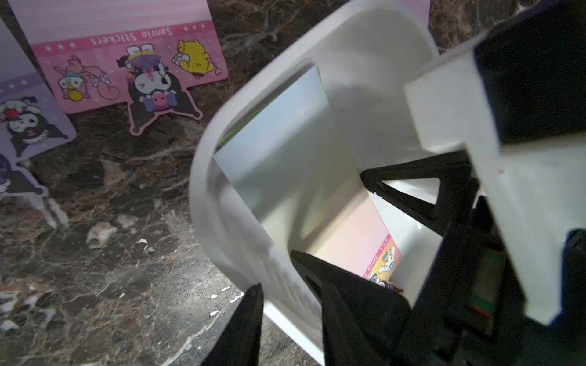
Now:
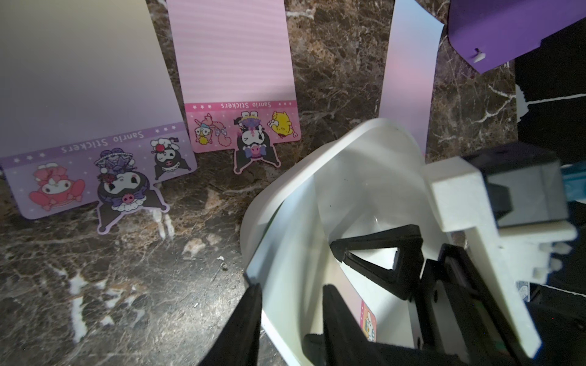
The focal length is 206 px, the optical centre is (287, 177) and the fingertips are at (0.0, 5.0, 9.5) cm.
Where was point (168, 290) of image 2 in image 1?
[79, 284]
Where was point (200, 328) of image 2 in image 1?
[134, 318]
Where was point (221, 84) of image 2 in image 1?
[83, 9]
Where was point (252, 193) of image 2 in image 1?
[170, 158]
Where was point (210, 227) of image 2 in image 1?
[118, 206]
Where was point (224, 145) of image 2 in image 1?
[110, 98]
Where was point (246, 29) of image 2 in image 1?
out of view
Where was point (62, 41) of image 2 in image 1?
out of view
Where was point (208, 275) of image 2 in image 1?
[129, 261]
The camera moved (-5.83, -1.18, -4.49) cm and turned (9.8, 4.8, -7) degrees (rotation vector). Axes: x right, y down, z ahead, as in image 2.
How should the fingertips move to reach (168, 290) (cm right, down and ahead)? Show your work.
Match in image 1: (79, 284)
Lens distortion: small
With the camera's turn undone = (79, 284) rotated by (-9.8, -4.8, 7) degrees = (-3, 314)
Parallax in x = -3 − 168 = -171 px
Pixels from centre = -3 − 287 = -290 px
Depth = (focal length × move right − pixels from centre × move ahead) / parallax = (206 × (-5.83) − (-290) × (-4.49)) / (-171) = (-1200.98 − 1302.1) / (-171) = -2503.08 / (-171) = 14.6 cm
Right of the camera ≈ -8.5 cm
Down from the camera ≈ 7.5 cm
From the fingertips = (right, down, depth) − fingertips = (-8.5, 7.5, 14.6) − (0.0, 5.0, 9.5) = (-8.5, 2.5, 5.1) cm
Is that point where the fingertips would close? no
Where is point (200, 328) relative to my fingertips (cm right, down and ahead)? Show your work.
Match in image 1: (134, 318)
Lens distortion: small
With the camera's turn undone = (134, 318) rotated by (-9.8, -4.8, 7) degrees = (56, 365)
Parallax in x = 56 − 200 = -144 px
Pixels from centre = 56 − 287 = -231 px
Depth = (focal length × move right − pixels from centre × move ahead) / parallax = (206 × (-5.83) − (-231) × (-4.49)) / (-144) = (-1200.98 − 1037.19) / (-144) = -2238.17 / (-144) = 15.5 cm
Right of the camera ≈ -6.6 cm
Down from the camera ≈ 10.7 cm
From the fingertips = (right, down, depth) − fingertips = (-6.6, 10.7, 15.5) − (0.0, 5.0, 9.5) = (-6.6, 5.7, 6.0) cm
Is that point where the fingertips would close? no
